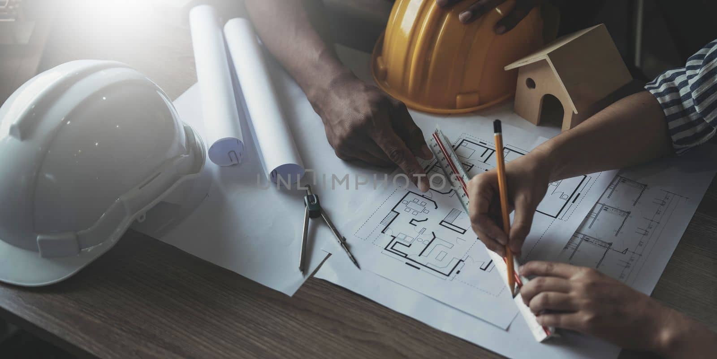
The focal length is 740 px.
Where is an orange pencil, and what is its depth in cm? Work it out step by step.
Position in the image: (503, 202)
Edge pixels: (496, 120), (512, 295)
Size in the image = sqrt((512 - 496)^2 + (295 - 120)^2) = 176 px
Real size: about 17.5 cm
Depth = focal length * real size / size in the image = 740 * 17.5 / 176 = 73.6 cm
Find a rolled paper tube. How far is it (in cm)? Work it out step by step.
Position in the image: (261, 104)
Edge pixels: (233, 19), (289, 181)
Size in the image = sqrt((289 - 233)^2 + (181 - 19)^2) = 171 px
Real size: about 21.8 cm
Depth = focal length * real size / size in the image = 740 * 21.8 / 171 = 94.3 cm
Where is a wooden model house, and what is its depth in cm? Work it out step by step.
Position in the image: (569, 77)
Edge pixels: (515, 106), (618, 52)
Size in the image = sqrt((618 - 515)^2 + (106 - 52)^2) = 116 px
Real size: about 14.0 cm
Depth = focal length * real size / size in the image = 740 * 14.0 / 116 = 89.3 cm
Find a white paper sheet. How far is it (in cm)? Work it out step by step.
Position in the image: (262, 207)
Edge pixels: (191, 253), (365, 61)
Size in the image = sqrt((365 - 191)^2 + (253 - 61)^2) = 259 px
Real size: about 30.2 cm
Depth = focal length * real size / size in the image = 740 * 30.2 / 259 = 86.3 cm
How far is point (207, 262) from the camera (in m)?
0.806
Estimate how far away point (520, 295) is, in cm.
73.0
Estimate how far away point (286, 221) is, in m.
0.849
